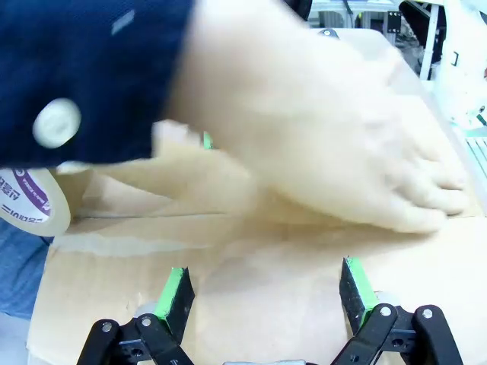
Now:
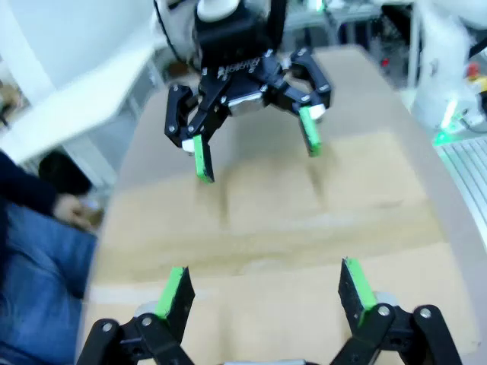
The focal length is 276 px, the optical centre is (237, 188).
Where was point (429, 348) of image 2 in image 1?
on the gripper
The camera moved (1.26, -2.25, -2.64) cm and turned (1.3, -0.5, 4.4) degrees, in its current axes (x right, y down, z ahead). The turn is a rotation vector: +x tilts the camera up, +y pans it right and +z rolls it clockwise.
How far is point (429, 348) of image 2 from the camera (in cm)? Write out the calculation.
Match in image 1: it moves with the camera, so can't triangulate
Depth ≈ 6.5 cm
